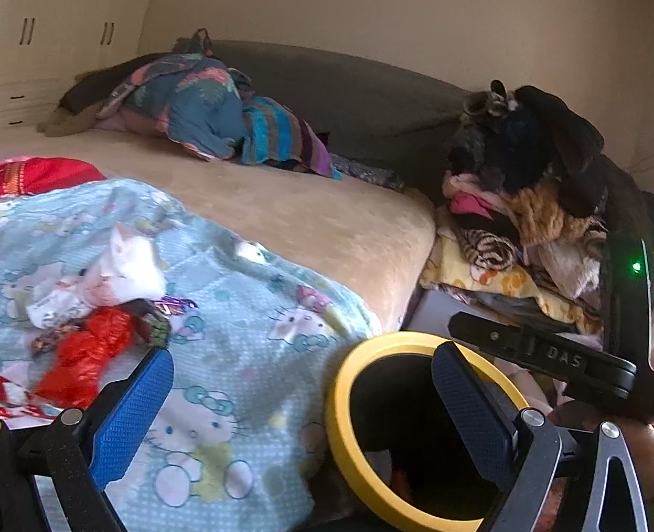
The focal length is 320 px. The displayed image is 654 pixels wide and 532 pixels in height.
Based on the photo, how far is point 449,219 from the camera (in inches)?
47.68

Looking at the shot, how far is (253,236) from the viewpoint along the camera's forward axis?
24.38 inches

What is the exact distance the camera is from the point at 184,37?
1.820m

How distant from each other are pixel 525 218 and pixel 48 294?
3.731 ft

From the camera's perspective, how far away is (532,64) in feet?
4.247

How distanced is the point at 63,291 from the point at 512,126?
1227 mm

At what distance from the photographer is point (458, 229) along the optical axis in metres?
1.085

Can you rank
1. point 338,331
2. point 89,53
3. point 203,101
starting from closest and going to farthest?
1. point 338,331
2. point 203,101
3. point 89,53

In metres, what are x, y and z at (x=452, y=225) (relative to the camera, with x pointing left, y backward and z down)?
(-0.468, -1.132, -0.150)

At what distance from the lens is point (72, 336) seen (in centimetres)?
21.3

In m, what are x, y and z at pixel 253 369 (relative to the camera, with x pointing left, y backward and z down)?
(0.075, -0.317, 0.107)

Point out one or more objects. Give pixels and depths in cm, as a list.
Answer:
- light blue cartoon-print sheet (215, 349): 32.4 cm
- beige bed (309, 202): 90.0 cm
- white crumpled tissue (131, 265): 23.5 cm
- red wrapper (89, 354): 20.9 cm

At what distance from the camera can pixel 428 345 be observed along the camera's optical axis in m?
0.403

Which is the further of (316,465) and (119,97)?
(119,97)

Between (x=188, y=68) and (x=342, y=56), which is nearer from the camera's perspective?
(x=188, y=68)

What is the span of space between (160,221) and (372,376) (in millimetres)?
419

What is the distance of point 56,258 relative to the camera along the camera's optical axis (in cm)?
32.4

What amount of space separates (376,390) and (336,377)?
0.251 feet
